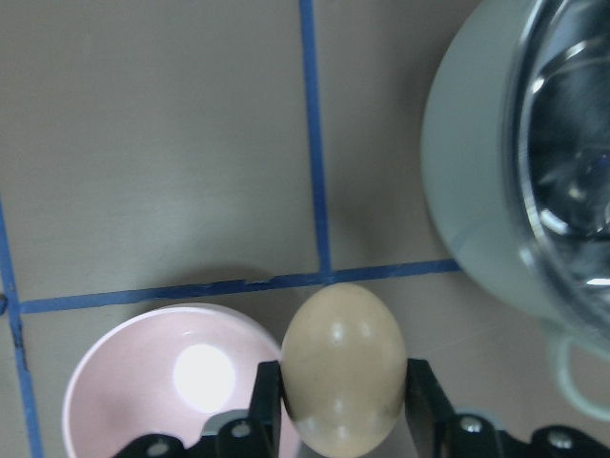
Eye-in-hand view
the point at column 41, row 146 z-depth	326 mm
nearer the camera, the point at column 254, row 20 or the point at column 469, row 87	the point at column 469, row 87
more distant of the point at column 285, row 249 / the point at column 594, row 327	the point at column 285, row 249
range the point at column 26, row 184 to the point at column 594, row 327	378 mm
the point at column 469, row 87 ↔ the point at column 14, row 114 distance	314 mm
estimated depth of the point at column 26, row 184	328 mm
the point at column 14, row 114 camera distance	322 mm
